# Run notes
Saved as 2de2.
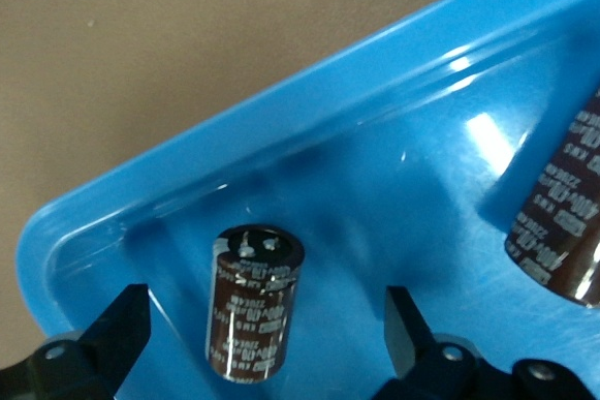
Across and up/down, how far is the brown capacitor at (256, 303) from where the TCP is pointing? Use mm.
left by 1 mm, up by 21 mm
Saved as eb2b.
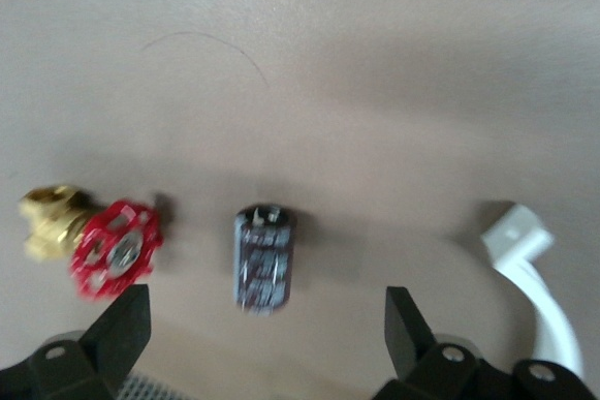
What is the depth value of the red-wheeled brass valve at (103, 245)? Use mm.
approx. 183 mm
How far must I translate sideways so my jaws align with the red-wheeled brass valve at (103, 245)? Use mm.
left by 76 mm
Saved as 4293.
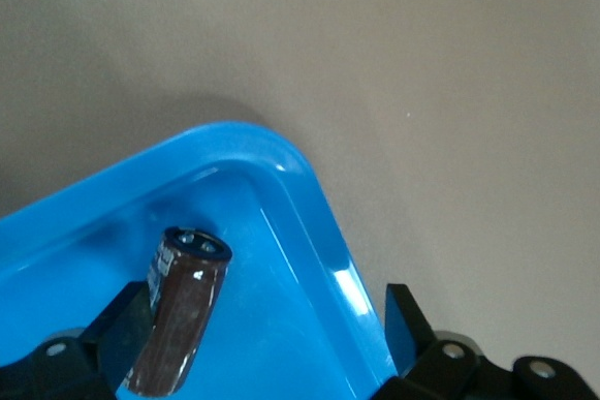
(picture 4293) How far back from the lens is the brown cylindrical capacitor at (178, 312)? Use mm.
approx. 150 mm
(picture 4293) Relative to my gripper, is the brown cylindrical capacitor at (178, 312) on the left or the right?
left
